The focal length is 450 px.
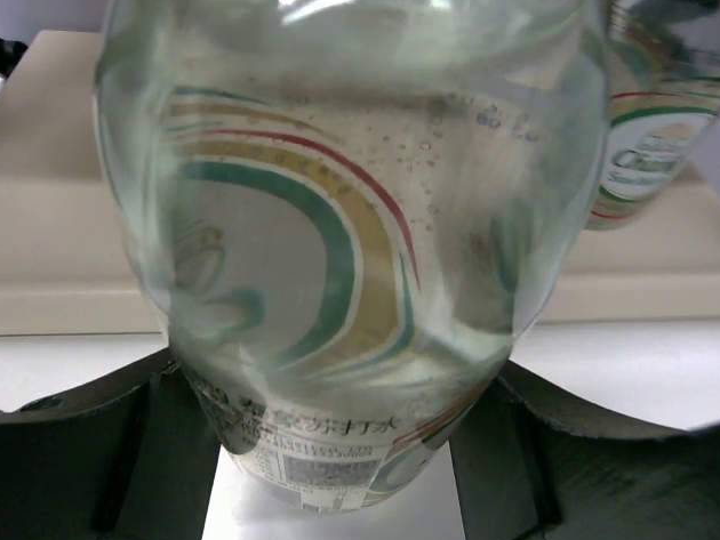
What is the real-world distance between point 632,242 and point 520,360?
0.10m

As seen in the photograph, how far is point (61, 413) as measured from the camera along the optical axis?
2.64 inches

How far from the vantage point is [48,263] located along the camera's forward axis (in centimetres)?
21.7

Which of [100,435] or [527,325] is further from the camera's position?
[527,325]

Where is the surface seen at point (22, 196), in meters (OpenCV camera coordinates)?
(-0.185, -0.040, 0.242)

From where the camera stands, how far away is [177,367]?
10.2 centimetres

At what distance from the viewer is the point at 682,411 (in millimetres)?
218

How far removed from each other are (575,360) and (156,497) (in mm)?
211

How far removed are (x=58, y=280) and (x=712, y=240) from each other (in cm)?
34.9

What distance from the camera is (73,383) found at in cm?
20.7

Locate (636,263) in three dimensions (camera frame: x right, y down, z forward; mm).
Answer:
(149, -4, 240)

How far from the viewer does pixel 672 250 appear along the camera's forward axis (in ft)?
0.81

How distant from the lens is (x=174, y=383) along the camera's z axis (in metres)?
0.10

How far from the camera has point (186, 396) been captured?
0.11 m

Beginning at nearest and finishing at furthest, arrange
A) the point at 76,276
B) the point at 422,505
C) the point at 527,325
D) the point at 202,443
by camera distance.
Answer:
the point at 202,443 → the point at 422,505 → the point at 76,276 → the point at 527,325

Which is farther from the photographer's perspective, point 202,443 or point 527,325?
point 527,325

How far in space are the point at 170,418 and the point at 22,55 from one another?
0.36 metres
